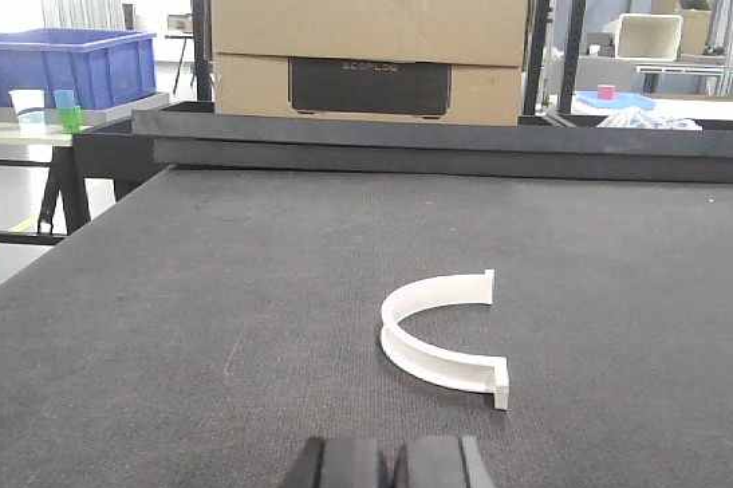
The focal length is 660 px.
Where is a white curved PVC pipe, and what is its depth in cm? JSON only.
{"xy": [481, 374], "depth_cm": 44.3}
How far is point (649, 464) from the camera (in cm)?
38.8
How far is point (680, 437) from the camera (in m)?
0.414
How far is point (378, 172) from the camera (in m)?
1.053
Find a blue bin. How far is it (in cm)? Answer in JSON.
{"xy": [109, 67], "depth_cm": 158.3}
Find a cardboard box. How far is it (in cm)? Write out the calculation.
Position in the image: (264, 86)
Edge pixels: (218, 83), (519, 96)
Apparent size = √((519 − 218)² + (96 − 83)²) = 301 px
True size ≈ 46.8 cm
Distance = focal length × true size / apparent size = 660 × 46.8 / 301 = 102.6 cm
